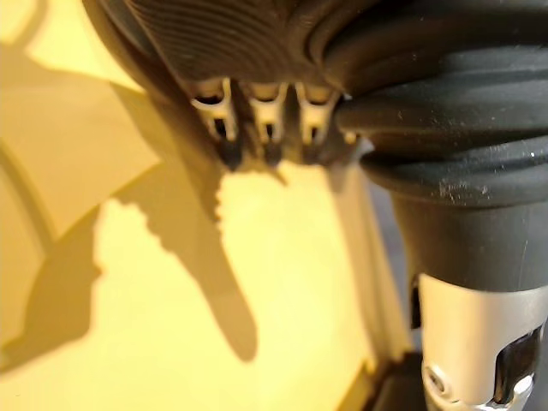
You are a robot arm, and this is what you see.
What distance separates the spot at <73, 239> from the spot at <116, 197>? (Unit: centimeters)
approximately 1.9 cm
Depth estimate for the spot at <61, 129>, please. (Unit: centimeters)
approximately 8.4 cm
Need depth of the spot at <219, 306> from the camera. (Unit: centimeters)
approximately 11.2 cm
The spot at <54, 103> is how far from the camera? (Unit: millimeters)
approximately 84 mm
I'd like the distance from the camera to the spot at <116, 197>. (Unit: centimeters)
approximately 9.2 cm
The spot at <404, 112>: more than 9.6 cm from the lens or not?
no
